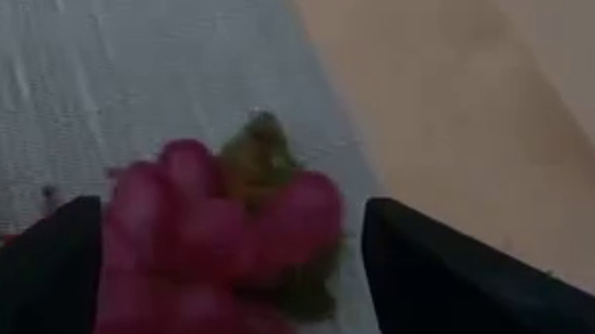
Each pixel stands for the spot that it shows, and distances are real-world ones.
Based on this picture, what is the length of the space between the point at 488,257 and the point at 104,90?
0.505ft

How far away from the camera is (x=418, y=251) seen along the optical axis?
92mm

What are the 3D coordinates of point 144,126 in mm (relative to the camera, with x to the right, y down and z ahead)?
(-49, -13, 202)

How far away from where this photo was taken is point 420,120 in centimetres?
19.6

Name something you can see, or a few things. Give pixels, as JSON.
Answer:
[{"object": "grapes", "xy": [211, 285]}]

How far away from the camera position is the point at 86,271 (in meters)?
0.089

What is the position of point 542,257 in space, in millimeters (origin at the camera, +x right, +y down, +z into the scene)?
(62, 23, 182)

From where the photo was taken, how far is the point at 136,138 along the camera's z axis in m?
0.201

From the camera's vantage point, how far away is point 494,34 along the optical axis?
0.202 metres

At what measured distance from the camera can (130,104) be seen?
206mm

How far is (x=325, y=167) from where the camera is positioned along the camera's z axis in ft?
0.632

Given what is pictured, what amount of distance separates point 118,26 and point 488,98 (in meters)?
0.121

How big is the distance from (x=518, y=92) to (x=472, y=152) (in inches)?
0.89

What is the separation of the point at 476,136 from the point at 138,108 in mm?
103

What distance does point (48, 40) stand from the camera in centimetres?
21.8
